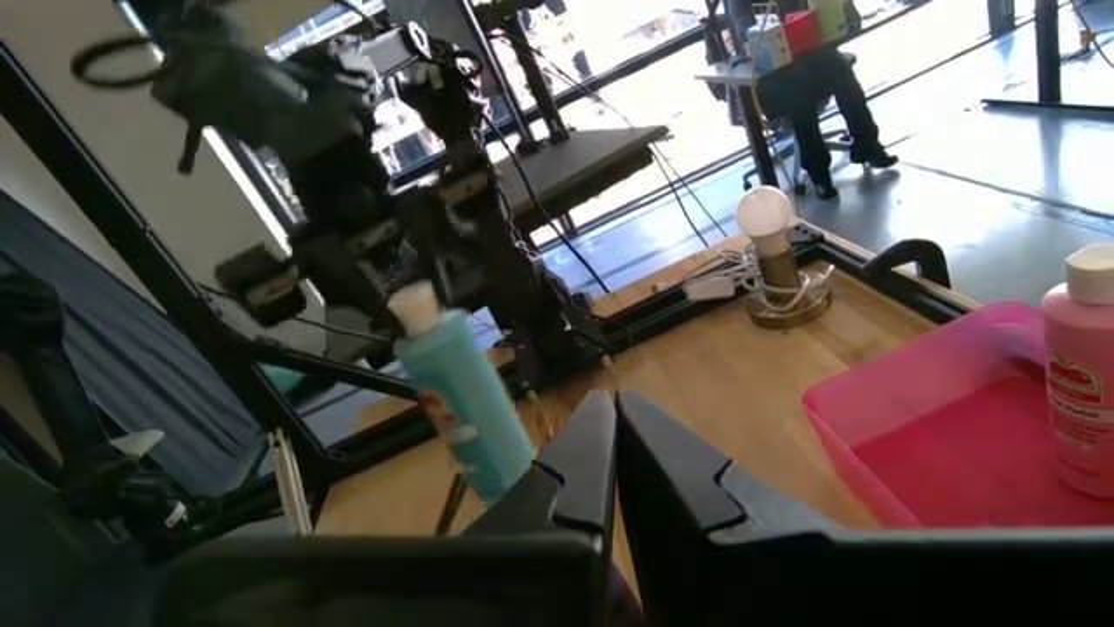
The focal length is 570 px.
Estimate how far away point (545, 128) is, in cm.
149.5
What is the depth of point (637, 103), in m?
3.427
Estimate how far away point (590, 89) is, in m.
3.380
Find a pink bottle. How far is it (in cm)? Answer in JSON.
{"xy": [1076, 303], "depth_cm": 30.5}
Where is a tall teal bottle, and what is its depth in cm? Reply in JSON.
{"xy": [449, 371], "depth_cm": 33.9}
